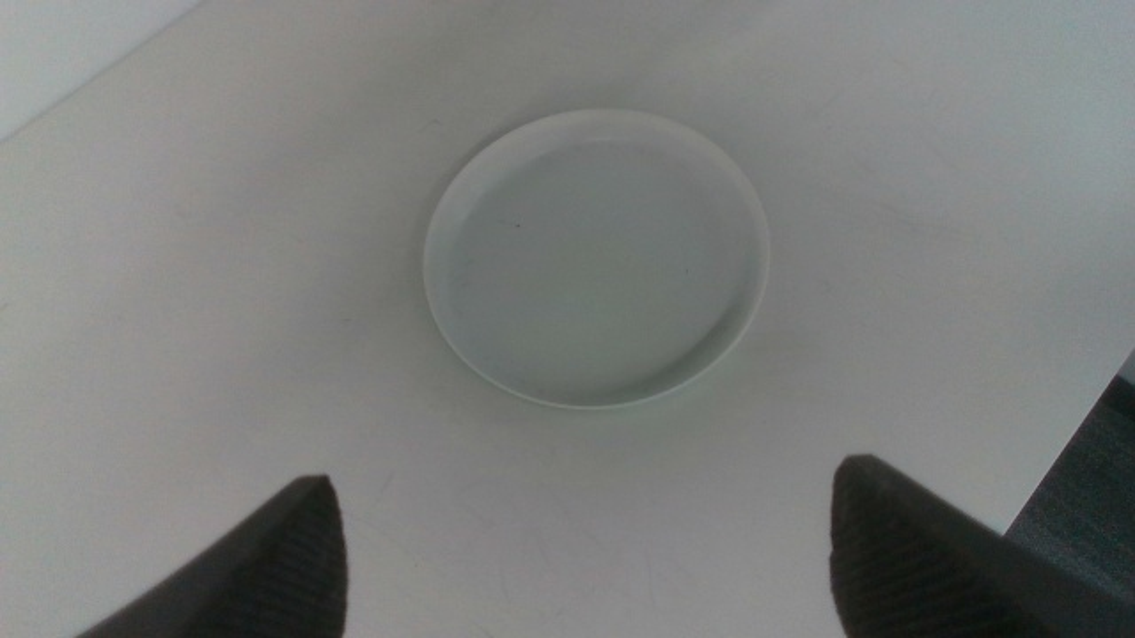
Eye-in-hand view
Can I get the width of the white bowl in cm?

19.0

What depth does the camera see the white bowl at in cm?

46.2

